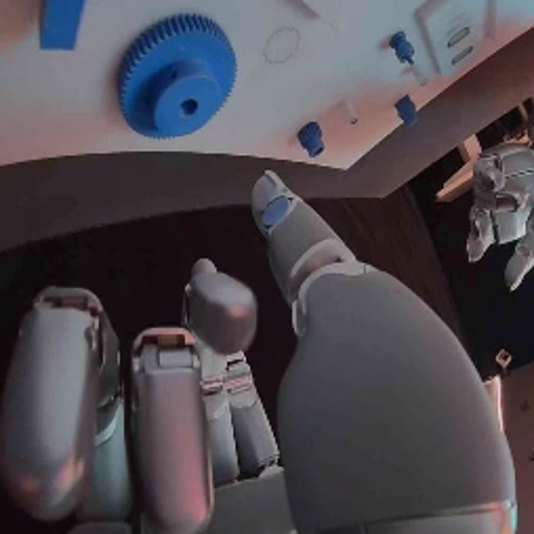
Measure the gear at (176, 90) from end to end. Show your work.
Real size ≈ 4.7 cm
Opposite edges: (176, 15), (176, 137)
Size in pixels = 137 − 15 = 122 px
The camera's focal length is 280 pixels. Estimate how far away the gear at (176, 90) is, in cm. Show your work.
Distance = focal length × real size / size in pixels = 280 × 4.7 / 122 = 10.8 cm
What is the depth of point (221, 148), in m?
0.199
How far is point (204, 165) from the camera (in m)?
0.214
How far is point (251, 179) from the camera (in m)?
0.285
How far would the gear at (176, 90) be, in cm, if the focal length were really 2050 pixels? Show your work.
Distance = focal length × real size / size in pixels = 2050 × 4.7 / 122 = 79.0 cm
